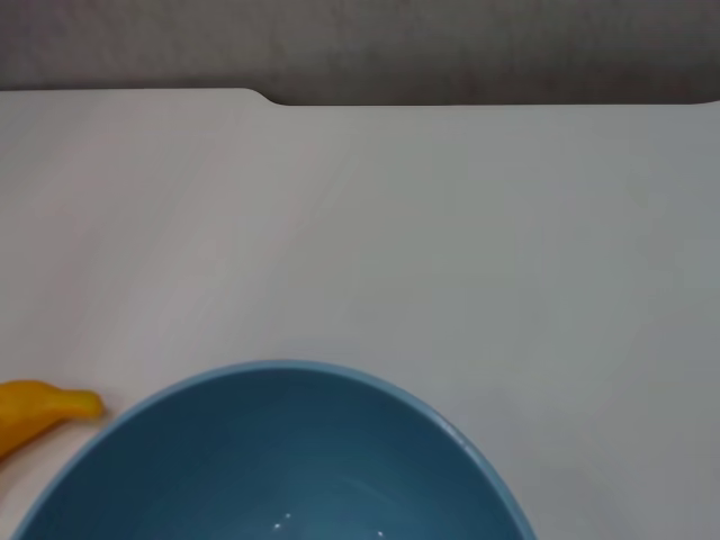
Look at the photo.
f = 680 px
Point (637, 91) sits 490 mm from the camera.
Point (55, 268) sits 475 mm from the camera.
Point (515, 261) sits 388 mm from the camera.
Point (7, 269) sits 483 mm from the camera.
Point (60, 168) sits 559 mm from the camera.
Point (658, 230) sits 380 mm from the camera.
